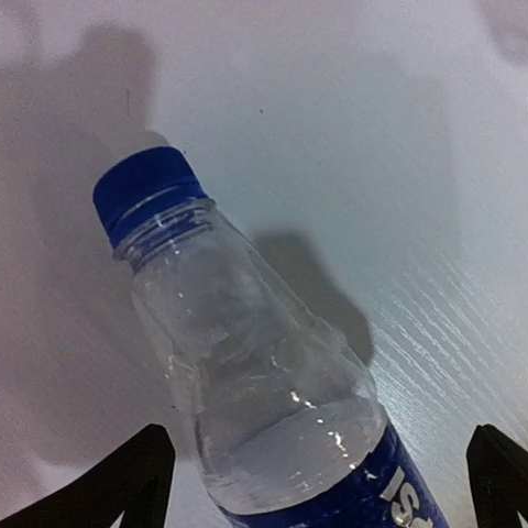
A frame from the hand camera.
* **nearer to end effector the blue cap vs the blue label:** the blue label
